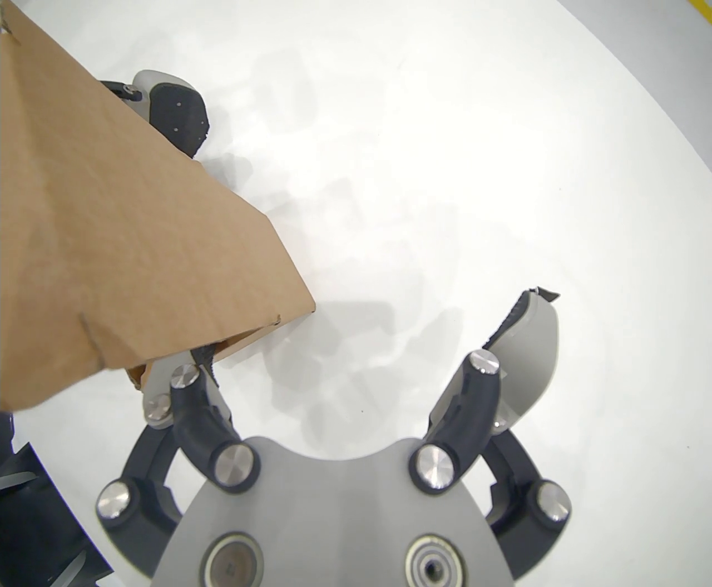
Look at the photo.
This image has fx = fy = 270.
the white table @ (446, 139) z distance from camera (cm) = 19.1
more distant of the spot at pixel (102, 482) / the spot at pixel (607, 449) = spot at pixel (102, 482)
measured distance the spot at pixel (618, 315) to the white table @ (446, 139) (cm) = 17.5
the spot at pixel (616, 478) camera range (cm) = 16.9
